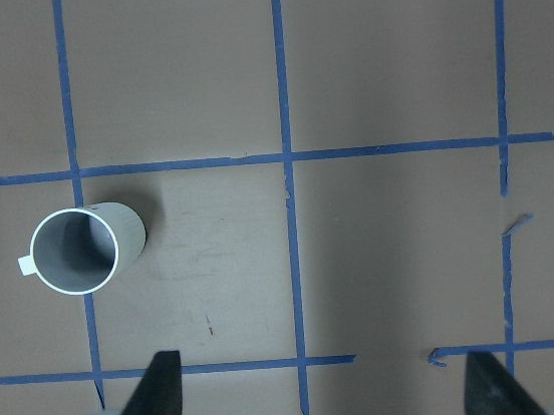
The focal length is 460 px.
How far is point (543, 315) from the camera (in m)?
0.532
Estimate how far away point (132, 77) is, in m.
0.515
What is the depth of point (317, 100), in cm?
51.4
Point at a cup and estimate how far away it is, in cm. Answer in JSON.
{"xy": [81, 245], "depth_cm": 52.3}
